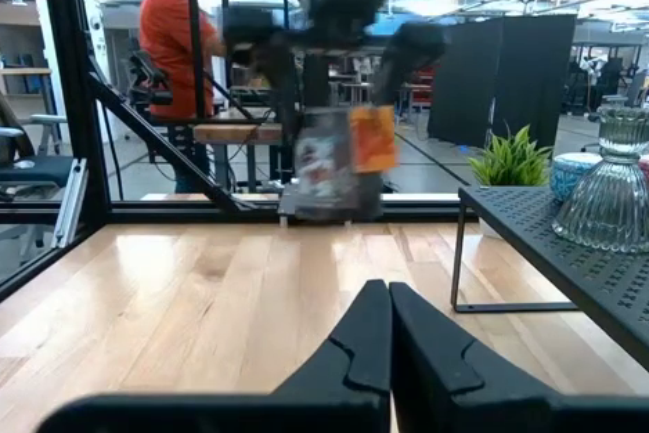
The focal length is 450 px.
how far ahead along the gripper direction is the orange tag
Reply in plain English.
Estimated 0.261 meters.
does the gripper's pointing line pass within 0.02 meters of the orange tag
Yes.
